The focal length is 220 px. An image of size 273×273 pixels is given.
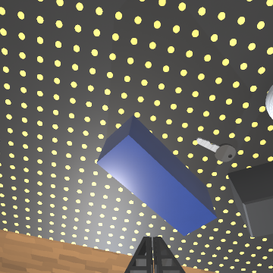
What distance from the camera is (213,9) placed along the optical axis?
162 mm

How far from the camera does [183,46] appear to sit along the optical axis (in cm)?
17.4

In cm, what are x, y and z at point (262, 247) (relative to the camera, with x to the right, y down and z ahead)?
(15.8, 13.9, 27.0)

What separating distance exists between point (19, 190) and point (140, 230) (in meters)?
0.154

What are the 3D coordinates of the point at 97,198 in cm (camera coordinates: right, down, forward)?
(-4.6, 7.2, 25.3)

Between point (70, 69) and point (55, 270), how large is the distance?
187.3 centimetres

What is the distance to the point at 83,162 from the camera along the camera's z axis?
0.231 metres

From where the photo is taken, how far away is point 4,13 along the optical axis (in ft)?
0.568

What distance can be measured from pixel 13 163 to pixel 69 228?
109 mm

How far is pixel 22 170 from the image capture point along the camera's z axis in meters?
0.242

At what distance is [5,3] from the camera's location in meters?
0.170

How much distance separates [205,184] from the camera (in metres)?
0.234

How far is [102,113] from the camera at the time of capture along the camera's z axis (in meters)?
0.205

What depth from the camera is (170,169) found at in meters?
0.186

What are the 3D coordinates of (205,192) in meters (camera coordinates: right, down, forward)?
(0.069, 0.057, 0.216)
